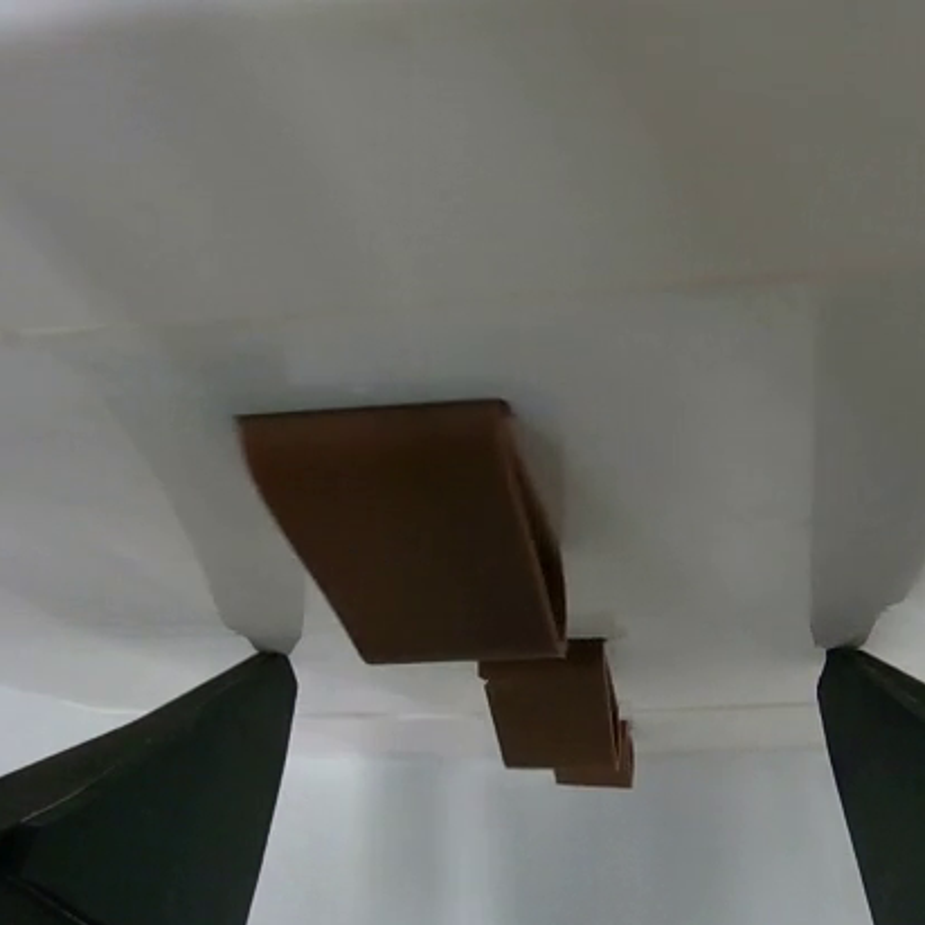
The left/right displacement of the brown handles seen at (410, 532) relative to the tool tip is 1.3 centimetres to the left.
